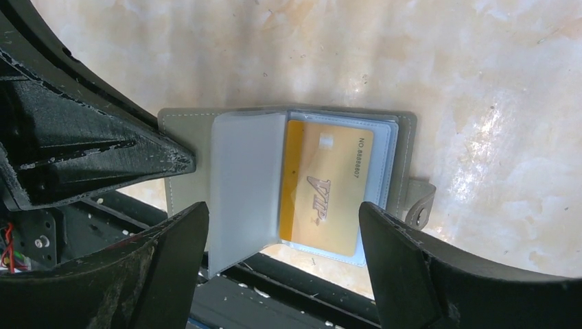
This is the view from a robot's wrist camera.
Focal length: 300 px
Do we move right or left to line up with the yellow-orange card at (326, 161)? Answer: right
The yellow-orange card at (326, 161) — depth in cm? Roughly is fine. Answer: roughly 19cm
